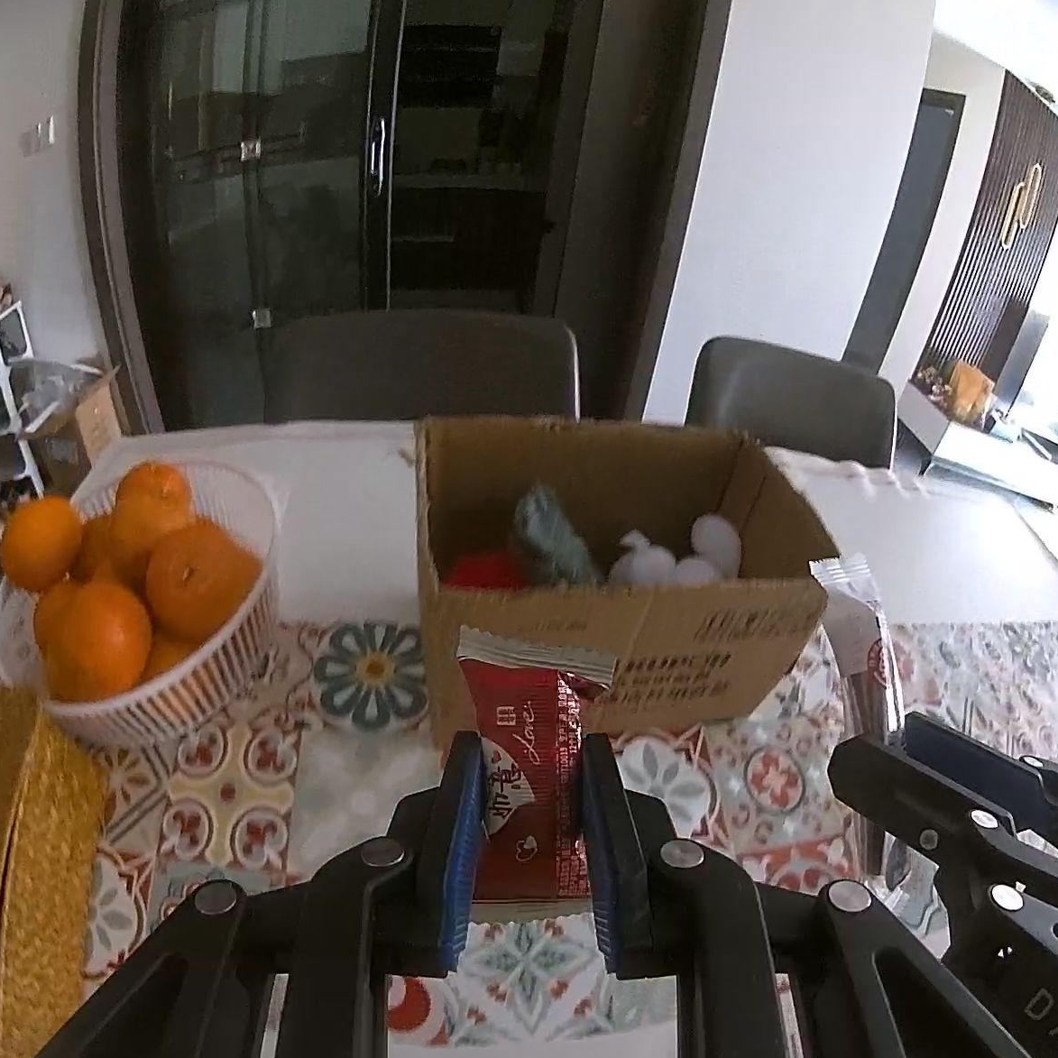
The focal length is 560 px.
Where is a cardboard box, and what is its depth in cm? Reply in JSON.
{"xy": [699, 653], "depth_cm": 29.8}
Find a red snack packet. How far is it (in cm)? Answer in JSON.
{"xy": [529, 690], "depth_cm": 11.2}
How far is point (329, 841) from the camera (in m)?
0.30
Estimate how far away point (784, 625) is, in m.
0.29
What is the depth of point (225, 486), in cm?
41.0
